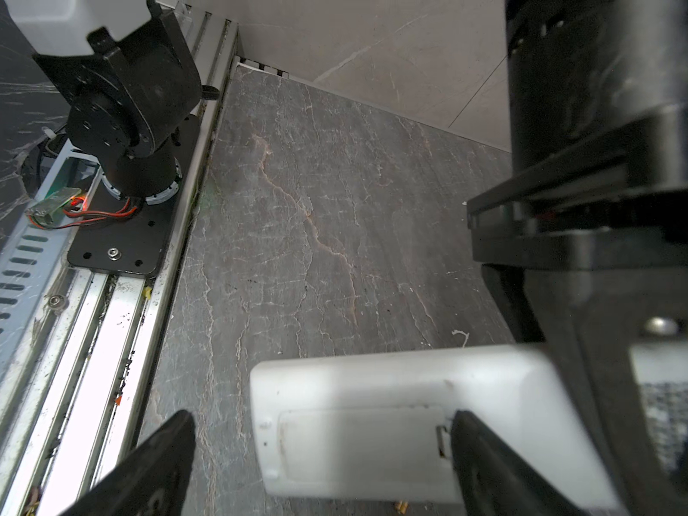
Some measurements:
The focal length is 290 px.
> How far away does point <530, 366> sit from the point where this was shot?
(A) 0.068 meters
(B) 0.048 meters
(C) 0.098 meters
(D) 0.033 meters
C
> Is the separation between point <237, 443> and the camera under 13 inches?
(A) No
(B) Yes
B
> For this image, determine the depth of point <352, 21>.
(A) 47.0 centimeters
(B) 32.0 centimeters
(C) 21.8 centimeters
A
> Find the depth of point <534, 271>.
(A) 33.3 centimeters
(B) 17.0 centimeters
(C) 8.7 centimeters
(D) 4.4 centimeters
C
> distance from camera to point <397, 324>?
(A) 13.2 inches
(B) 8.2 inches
A
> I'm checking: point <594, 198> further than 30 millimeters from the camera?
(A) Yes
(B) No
A
